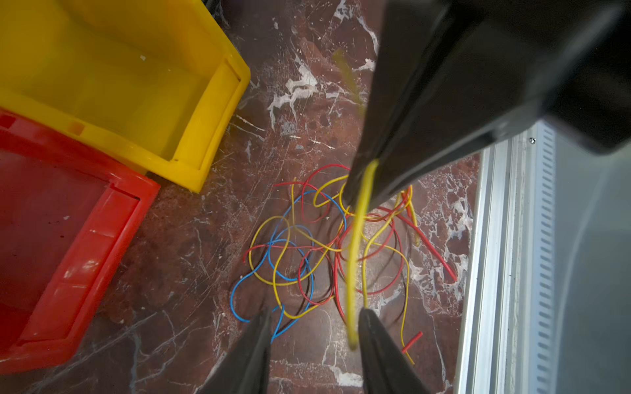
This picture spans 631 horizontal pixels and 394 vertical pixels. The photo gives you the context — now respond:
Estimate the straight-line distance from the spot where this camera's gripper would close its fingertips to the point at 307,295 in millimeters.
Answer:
122

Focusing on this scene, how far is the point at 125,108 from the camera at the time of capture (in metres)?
0.20

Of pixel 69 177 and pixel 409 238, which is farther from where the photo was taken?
pixel 409 238

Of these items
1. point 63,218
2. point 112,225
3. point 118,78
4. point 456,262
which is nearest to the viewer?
point 112,225

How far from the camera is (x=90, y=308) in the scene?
14.7 centimetres

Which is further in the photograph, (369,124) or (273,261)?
(273,261)

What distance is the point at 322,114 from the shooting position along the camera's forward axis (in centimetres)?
25.6

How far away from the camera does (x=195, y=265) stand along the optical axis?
19.3cm

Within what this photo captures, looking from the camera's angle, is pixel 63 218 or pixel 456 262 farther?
pixel 456 262

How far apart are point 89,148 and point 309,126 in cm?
18.1

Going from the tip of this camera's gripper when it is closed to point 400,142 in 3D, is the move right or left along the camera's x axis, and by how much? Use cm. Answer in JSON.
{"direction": "right", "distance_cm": 2.9}

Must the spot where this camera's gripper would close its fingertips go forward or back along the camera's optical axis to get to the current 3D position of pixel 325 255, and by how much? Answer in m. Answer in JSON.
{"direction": "forward", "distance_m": 0.128}

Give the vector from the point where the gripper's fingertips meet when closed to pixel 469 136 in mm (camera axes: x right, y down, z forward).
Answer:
(41, -65, -37)

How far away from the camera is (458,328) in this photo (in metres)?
0.24

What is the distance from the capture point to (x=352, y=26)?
11.60 inches

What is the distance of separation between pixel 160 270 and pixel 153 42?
0.19 metres

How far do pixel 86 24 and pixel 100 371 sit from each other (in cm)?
28.1

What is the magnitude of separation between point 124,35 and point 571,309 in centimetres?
58.2

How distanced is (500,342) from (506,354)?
0.01 m

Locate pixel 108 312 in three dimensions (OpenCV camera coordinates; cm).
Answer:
(-16.1, 8.6, 17.2)

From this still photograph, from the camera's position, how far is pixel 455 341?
0.24 meters

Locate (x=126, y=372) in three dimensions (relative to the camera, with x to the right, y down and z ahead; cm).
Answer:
(-14.3, 12.6, 16.8)

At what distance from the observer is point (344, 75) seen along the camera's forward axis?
0.28 meters

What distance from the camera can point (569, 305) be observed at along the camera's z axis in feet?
0.93

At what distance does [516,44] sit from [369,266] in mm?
211

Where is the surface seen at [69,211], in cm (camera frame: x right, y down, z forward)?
(-19.7, 1.2, 17.7)

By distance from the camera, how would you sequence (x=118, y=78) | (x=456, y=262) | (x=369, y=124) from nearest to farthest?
(x=369, y=124) → (x=118, y=78) → (x=456, y=262)
